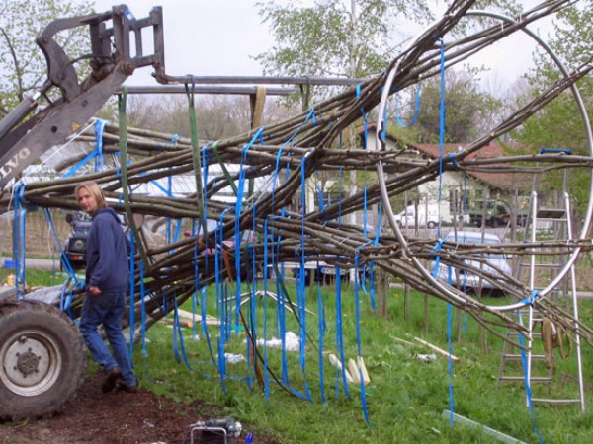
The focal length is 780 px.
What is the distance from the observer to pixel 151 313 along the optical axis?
7.93m

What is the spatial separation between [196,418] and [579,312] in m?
6.65

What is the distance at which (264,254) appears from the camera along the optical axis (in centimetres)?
672

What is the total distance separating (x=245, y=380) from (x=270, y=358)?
1107 millimetres

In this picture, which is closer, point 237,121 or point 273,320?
point 273,320

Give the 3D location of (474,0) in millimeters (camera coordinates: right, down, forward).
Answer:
(1016, -1263, 4422)

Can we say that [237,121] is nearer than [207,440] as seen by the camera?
No

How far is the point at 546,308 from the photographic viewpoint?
4.84m

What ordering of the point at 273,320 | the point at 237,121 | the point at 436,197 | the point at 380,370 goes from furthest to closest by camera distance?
the point at 237,121
the point at 436,197
the point at 273,320
the point at 380,370

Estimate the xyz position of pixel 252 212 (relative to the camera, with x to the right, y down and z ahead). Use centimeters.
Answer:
(-37, -8, 660)

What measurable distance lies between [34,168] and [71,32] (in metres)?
12.3

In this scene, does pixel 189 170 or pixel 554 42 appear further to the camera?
pixel 554 42

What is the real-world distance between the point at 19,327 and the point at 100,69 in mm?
2181

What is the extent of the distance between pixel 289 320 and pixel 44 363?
5362 millimetres

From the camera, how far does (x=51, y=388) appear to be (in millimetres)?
6043

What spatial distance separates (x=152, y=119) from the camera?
118 feet

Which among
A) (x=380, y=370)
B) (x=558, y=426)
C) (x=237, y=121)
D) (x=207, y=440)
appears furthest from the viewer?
(x=237, y=121)

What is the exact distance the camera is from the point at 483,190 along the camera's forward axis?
10562 millimetres

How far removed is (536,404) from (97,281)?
13.6 ft

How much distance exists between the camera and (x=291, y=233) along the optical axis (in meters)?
6.48

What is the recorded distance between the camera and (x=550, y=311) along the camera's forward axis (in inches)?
190

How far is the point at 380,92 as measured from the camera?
5.71 meters

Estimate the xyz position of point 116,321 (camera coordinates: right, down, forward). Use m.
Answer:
(-1.55, 0.86, 6.69)
